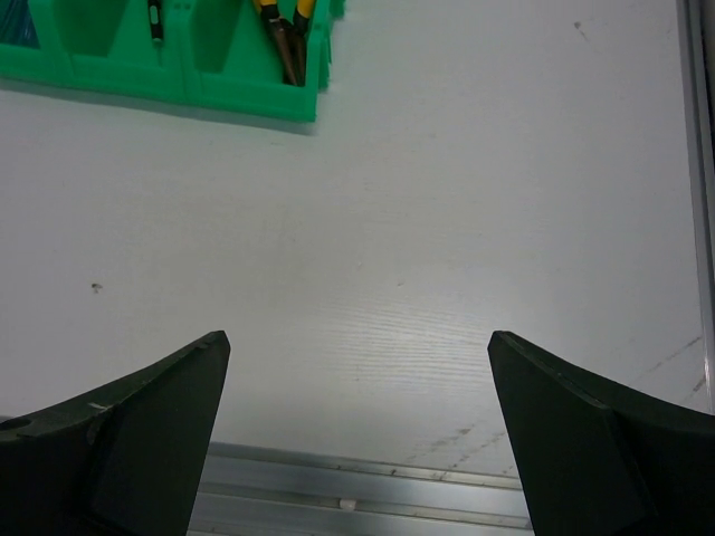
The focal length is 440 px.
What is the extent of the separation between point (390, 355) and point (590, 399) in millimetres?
288

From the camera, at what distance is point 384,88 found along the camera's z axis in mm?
432

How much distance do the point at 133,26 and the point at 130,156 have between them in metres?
0.142

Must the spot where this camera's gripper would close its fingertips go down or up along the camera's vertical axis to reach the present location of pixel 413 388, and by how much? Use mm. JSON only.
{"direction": "down", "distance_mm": 73}

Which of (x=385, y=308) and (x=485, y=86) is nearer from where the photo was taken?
(x=385, y=308)

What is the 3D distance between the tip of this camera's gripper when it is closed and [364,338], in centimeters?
22.6

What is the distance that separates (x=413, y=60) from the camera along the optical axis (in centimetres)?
44.0

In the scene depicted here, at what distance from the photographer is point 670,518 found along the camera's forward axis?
65mm

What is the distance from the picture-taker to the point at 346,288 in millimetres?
383

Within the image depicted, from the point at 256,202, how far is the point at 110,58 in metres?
0.215

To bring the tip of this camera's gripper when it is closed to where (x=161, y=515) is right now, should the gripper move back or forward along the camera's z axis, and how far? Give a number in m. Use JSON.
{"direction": "back", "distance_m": 0.049}

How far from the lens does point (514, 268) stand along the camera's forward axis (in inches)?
15.20

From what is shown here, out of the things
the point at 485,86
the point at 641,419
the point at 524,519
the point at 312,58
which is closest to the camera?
the point at 641,419

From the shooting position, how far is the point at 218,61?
41.2 cm

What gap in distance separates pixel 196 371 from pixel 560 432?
94 mm

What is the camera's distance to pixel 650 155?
0.413 meters

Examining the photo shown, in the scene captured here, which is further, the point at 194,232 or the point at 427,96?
the point at 427,96

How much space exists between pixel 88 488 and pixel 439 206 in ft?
1.182

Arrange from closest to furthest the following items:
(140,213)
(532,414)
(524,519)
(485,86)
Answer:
(532,414), (524,519), (140,213), (485,86)

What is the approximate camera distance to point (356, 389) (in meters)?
0.362

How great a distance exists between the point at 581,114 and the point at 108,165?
17.96 inches

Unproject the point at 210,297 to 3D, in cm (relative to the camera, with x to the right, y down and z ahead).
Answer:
(-13.2, 2.3, 38.1)

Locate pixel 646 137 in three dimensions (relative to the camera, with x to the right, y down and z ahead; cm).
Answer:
(27.2, -12.8, 41.7)

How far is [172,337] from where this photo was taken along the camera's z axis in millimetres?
373

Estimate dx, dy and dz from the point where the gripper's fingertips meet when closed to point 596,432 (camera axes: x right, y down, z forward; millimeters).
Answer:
(46, 7, -67)

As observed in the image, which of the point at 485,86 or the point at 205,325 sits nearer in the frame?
the point at 205,325

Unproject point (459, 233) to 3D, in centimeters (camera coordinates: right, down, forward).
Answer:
(8.7, -3.3, 39.4)
